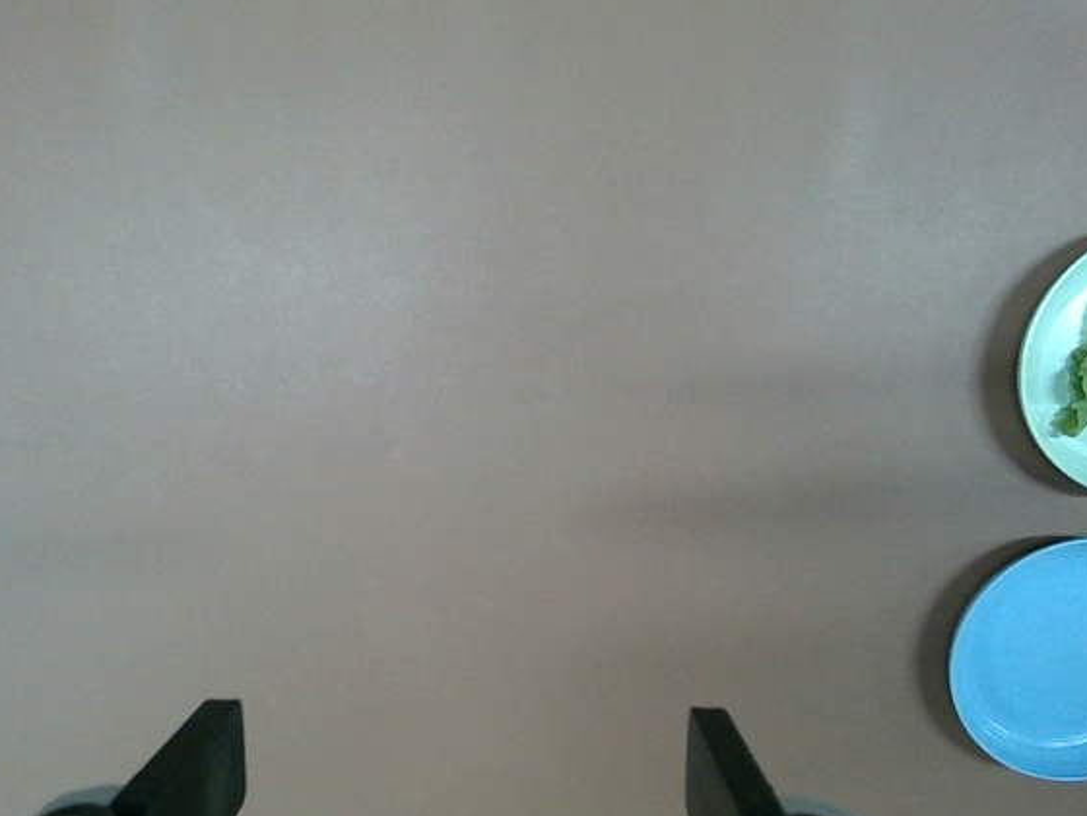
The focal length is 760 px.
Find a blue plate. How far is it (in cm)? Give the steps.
Pixel: (1041, 644)
Endpoints: (1039, 550), (1039, 776)
Span in pixels = 776 - 550 = 226 px
Real span ≈ 18.4 cm
Distance = focal length · real span / span in pixels = 760 · 18.4 / 226 = 61.9 cm
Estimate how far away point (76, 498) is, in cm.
59.8
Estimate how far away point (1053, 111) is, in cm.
52.9
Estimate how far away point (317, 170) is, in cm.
55.0
